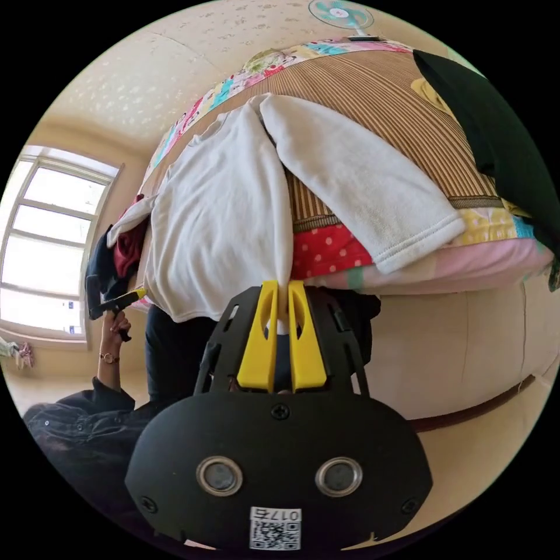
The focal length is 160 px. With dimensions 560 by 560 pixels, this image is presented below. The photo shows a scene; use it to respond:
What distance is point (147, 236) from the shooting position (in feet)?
1.991
